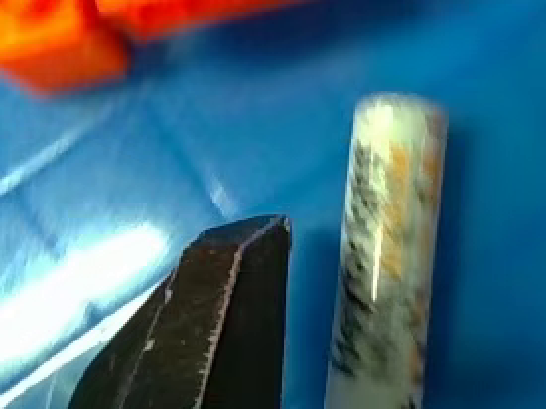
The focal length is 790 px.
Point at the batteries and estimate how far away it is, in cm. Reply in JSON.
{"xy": [384, 265], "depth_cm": 10.7}
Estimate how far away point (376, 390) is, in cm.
10.6
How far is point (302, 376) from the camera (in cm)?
11.1
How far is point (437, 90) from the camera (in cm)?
11.7
